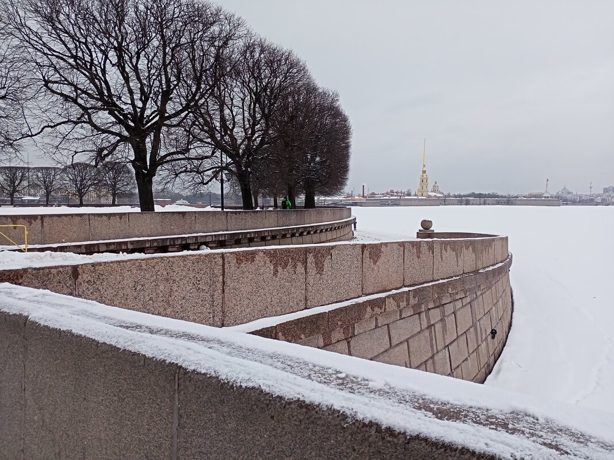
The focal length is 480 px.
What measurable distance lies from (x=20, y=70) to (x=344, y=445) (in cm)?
2237

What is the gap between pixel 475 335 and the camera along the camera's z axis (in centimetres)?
1027

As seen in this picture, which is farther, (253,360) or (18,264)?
(18,264)

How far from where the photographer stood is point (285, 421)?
5.06 ft

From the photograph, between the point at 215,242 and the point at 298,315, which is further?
the point at 215,242

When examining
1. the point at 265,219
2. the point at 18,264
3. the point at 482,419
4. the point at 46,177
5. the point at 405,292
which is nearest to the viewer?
the point at 482,419

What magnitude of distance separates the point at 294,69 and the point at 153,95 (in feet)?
35.1

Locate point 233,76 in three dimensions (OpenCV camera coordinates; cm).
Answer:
(-391, -818, 2545)

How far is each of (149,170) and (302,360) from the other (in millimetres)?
20159

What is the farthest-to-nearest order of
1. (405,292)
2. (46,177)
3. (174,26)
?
(46,177) > (174,26) > (405,292)

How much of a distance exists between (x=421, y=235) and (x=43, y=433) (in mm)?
15779

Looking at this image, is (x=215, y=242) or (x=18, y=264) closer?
(x=18, y=264)

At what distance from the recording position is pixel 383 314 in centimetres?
682

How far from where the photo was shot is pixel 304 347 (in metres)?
2.16

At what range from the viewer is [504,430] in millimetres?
1343

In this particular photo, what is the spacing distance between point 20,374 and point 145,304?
182 centimetres

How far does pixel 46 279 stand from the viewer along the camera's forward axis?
3742mm

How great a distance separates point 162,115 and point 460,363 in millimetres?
16476

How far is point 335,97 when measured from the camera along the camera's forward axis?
141 feet

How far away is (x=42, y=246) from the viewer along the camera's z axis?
9797 mm

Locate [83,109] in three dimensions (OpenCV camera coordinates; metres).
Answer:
(-9.06, -4.88, 19.38)

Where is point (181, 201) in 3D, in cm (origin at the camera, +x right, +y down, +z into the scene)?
(-1874, -431, 7156)

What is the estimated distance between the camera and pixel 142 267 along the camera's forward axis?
4.25m
